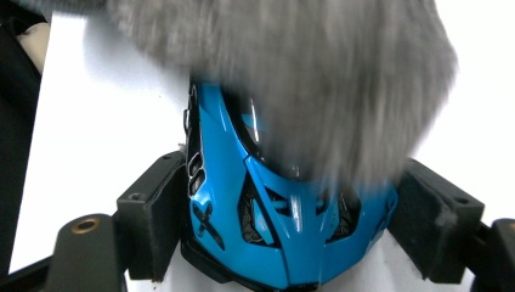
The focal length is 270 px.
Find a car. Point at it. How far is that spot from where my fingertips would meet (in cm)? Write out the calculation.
Where the fingertips would meet: pixel (278, 161), depth ≈ 11.2 cm
Car: pixel (281, 228), depth ≈ 6.5 cm
Forward = object depth - fingertip depth = 6.5 - 11.2 = -4.7 cm
Right of the fingertips ≈ -0.3 cm
Down from the fingertips ≈ 1.4 cm
Distance = √(forward² + right² + down²) = √((-4.7)² + (-0.3)² + 1.4²) = 4.9 cm
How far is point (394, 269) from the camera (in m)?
0.098
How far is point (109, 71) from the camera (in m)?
0.122
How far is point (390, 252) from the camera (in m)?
0.100
